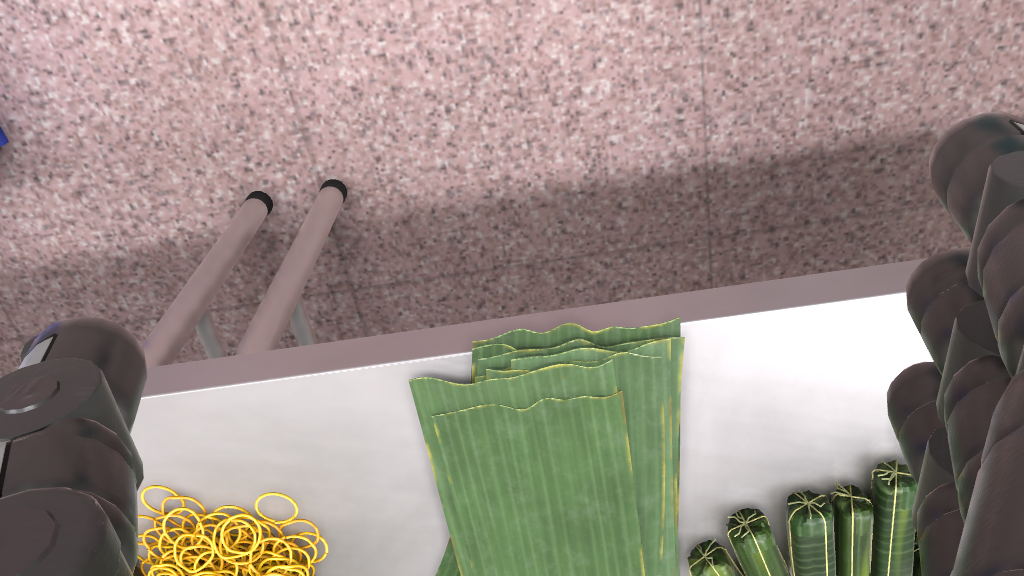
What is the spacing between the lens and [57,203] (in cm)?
123.9

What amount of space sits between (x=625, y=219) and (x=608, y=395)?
2.643 feet

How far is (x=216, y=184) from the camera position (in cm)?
122.4

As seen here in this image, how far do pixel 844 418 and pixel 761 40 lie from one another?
2.517ft

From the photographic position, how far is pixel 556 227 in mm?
1263

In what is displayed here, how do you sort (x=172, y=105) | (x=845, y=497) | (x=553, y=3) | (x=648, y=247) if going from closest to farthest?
(x=845, y=497)
(x=553, y=3)
(x=172, y=105)
(x=648, y=247)

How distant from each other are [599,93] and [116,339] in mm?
1081

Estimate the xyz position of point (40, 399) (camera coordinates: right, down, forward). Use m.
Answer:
(-0.067, 0.016, 0.111)

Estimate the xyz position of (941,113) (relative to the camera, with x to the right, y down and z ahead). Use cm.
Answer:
(64.4, -26.2, 117.0)

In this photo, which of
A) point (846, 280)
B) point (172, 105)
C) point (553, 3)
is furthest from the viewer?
point (172, 105)

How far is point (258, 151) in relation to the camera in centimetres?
119.7

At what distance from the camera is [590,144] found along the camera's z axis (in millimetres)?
1193

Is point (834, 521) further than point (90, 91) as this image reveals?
No

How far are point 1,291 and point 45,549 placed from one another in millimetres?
1480

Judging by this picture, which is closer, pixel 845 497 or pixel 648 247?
pixel 845 497

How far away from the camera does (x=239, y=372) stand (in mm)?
498

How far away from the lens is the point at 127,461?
0.112m

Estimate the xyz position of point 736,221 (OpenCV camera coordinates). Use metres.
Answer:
(0.362, -0.107, 1.258)

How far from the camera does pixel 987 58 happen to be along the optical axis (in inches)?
44.45

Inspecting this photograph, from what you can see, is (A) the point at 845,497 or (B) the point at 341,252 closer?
(A) the point at 845,497

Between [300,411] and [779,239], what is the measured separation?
0.978m

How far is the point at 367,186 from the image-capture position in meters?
1.226

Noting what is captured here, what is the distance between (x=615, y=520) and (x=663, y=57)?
0.785 metres
